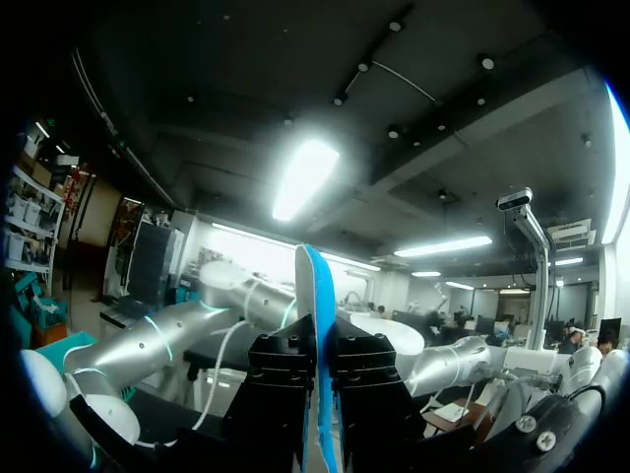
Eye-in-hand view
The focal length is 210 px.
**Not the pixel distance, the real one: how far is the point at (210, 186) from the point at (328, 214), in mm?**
3230 mm

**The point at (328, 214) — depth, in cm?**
427.8 cm

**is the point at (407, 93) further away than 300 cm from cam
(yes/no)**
no

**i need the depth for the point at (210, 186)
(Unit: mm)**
4703 mm

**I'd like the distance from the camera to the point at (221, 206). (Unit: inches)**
219.8 in

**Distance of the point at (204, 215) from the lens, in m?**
5.467 m

